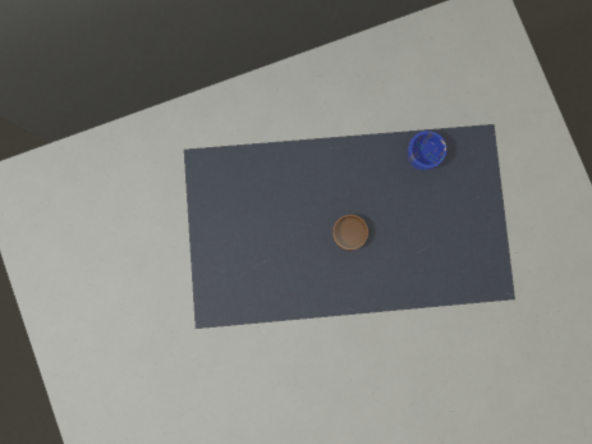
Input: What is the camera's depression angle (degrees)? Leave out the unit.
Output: 82
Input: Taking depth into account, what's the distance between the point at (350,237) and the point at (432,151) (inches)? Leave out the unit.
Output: 8
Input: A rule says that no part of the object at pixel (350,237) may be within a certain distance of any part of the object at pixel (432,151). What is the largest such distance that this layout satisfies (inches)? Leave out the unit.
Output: 5
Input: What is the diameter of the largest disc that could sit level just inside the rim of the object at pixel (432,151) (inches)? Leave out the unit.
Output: 2
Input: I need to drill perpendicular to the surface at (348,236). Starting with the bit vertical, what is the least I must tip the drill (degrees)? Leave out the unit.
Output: 0
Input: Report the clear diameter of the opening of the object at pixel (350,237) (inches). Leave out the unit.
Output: 2
